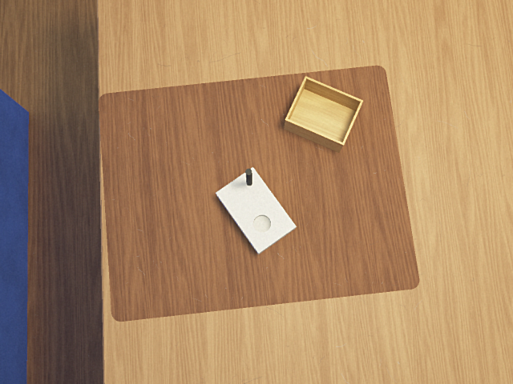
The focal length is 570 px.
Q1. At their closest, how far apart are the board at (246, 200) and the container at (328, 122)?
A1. around 6.1 cm

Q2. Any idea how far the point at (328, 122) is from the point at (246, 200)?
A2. around 13.3 cm

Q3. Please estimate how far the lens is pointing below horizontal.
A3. around 79°

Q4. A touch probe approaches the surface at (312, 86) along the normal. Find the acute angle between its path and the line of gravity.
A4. around 90°

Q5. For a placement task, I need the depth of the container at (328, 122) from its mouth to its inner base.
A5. around 3.2 cm

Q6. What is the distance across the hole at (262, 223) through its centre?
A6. around 1.9 cm

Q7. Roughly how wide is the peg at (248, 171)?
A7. around 0.7 cm

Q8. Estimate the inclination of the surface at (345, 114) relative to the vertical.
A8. around 90°

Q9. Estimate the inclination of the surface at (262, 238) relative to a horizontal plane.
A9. around 0°

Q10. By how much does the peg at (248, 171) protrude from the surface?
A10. around 5.7 cm

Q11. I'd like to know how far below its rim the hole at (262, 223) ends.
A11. around 1.0 cm

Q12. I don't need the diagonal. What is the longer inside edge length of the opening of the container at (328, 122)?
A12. around 6.5 cm

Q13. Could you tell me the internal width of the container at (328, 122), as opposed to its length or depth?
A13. around 5.1 cm

